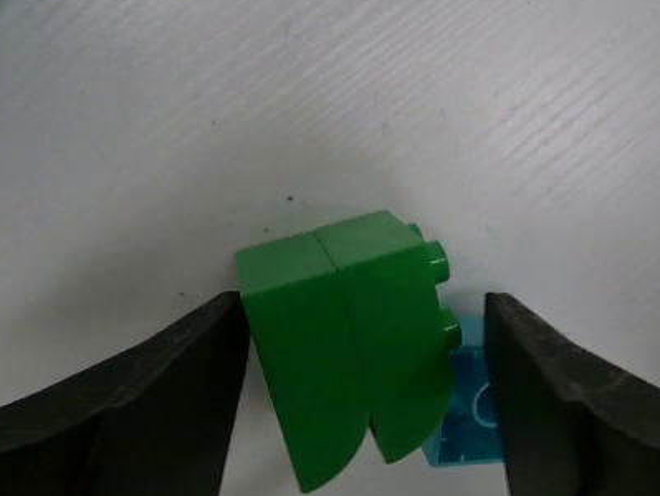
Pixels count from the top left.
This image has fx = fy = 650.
Prompt: Give me the depth of the spot at pixel (349, 476). Report lengths in cm. Tell me briefly.
Response: It's roughly 17.8 centimetres from the lens.

Prompt: farther from camera: the spot at pixel (531, 172) or the spot at pixel (492, 324)? Tell me briefly.
Response: Farther: the spot at pixel (531, 172)

Prompt: How far back from the lens is the spot at pixel (334, 62) in cm? Tell me briefly.
Response: 14.6 centimetres or so.

